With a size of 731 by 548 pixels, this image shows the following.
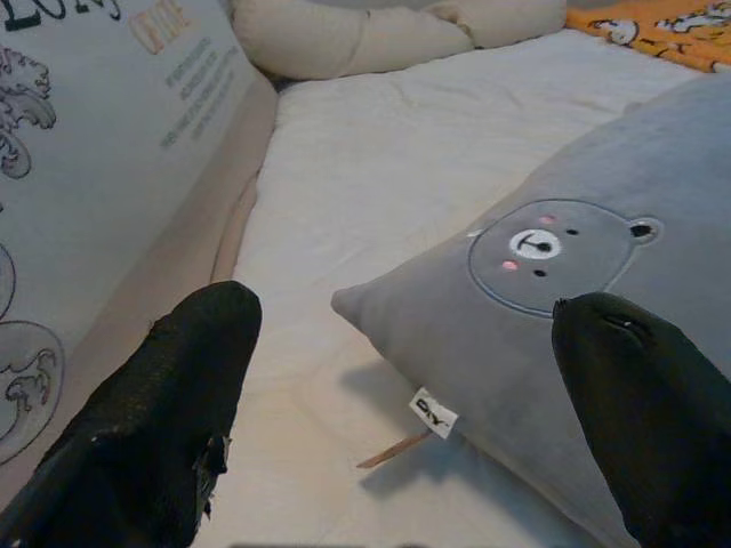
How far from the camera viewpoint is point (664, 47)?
82.9 cm

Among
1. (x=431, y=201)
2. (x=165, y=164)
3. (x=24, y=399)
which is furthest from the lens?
(x=431, y=201)

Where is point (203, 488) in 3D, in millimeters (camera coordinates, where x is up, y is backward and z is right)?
(-33, -74, -26)

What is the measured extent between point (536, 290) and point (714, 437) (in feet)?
0.53

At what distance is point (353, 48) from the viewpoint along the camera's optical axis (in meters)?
0.94

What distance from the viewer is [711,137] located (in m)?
0.26

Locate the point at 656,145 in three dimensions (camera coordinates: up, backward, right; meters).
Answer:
(0.074, -0.263, 0.162)

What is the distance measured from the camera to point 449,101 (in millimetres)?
791

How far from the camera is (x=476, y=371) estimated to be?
223 millimetres

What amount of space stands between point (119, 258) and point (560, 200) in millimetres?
309

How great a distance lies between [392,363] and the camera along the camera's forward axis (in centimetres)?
26.4

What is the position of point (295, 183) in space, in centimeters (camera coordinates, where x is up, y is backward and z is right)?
(12.6, -63.1, -9.9)

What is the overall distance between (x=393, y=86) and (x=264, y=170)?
35.0 centimetres

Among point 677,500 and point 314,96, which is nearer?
point 677,500

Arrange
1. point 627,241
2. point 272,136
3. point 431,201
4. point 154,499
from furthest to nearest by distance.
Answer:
point 272,136 → point 431,201 → point 627,241 → point 154,499

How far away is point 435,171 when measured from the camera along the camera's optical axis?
0.60 m

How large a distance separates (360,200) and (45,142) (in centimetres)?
33.1

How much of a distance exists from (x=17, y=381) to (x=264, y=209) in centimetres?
36.3

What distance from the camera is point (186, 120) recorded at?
1.673ft

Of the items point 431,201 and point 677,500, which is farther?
point 431,201

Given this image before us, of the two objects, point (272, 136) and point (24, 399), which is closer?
point (24, 399)

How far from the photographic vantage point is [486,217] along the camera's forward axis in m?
0.28

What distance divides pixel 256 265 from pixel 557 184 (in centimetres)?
32.2
